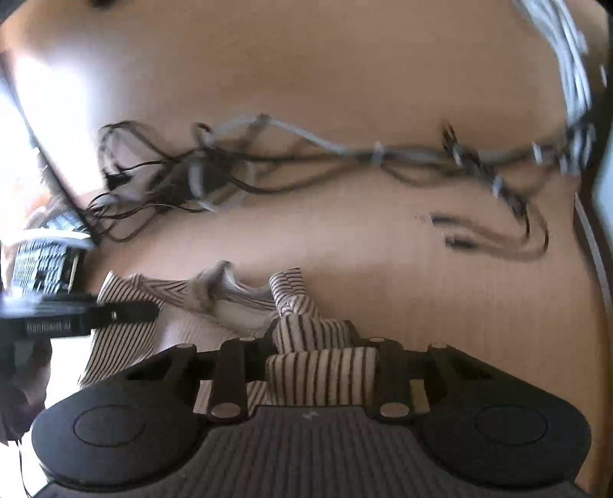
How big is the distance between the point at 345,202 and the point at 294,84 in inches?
4.94

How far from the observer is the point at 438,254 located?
0.18m

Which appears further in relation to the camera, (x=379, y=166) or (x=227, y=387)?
(x=379, y=166)

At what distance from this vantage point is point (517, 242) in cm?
16.9

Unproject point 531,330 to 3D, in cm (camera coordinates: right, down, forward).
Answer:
(13.3, 4.2, 13.2)

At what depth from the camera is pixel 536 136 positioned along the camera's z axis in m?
0.19

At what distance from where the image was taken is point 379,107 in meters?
0.23

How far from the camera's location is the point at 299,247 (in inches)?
8.85

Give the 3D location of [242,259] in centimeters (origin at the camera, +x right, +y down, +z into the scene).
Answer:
(-5.8, -0.2, 23.4)

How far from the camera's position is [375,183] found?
0.24 meters

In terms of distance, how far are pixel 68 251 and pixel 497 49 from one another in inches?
20.44

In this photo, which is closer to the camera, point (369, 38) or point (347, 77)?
point (369, 38)

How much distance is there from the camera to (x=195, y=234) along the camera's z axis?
276mm

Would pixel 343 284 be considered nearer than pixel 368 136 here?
Yes

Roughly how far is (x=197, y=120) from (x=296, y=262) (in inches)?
8.50

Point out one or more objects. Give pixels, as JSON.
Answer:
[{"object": "striped garment", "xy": [318, 368]}]

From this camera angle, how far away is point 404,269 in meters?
0.19

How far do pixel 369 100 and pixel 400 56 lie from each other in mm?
54
